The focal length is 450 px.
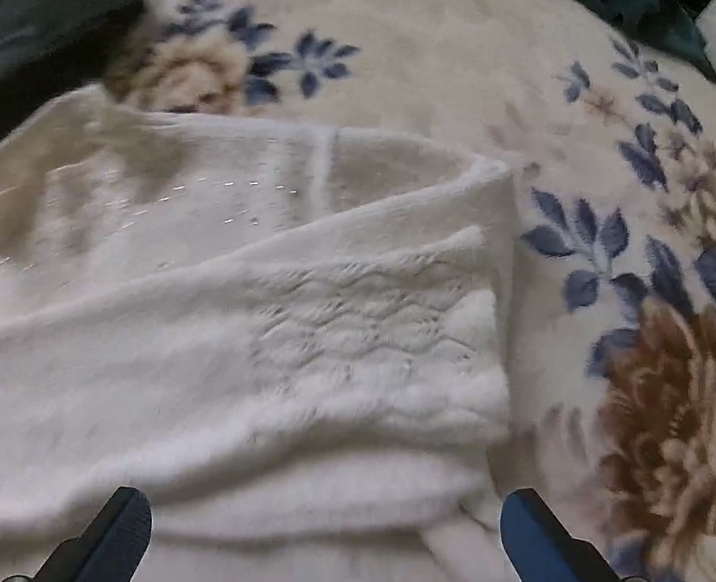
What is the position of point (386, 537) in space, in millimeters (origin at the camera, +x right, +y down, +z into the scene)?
(16, 120, 200)

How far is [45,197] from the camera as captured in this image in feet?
0.840

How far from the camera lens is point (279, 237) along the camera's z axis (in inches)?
9.22

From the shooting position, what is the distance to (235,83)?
27.8cm

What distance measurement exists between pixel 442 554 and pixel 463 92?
10.56 inches

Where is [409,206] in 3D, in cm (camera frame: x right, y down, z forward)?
(2.5, -4.1, 21.9)

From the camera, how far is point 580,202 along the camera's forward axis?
250 millimetres

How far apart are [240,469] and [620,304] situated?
229 millimetres

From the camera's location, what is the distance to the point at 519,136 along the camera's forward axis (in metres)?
0.261

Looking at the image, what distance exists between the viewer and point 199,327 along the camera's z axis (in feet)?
0.749

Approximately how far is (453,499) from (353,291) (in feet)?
0.355

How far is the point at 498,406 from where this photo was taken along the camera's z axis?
19.8 centimetres

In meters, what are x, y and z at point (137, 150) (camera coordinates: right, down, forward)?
(-0.137, -0.095, 0.258)

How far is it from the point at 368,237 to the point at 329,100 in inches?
4.31

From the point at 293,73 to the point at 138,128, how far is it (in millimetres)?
106

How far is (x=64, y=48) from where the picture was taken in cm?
26.4

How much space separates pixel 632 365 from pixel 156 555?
29.1 centimetres

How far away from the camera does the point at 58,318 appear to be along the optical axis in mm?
229
